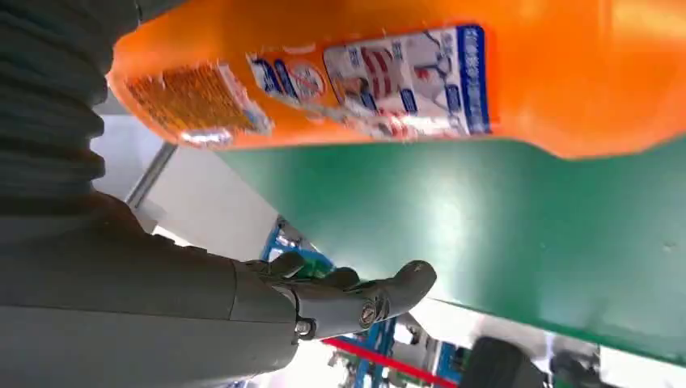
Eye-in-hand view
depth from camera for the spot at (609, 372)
20.1 in
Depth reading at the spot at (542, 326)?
20.7 in
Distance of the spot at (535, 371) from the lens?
31.6 in
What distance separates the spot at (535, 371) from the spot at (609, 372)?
13.0 in
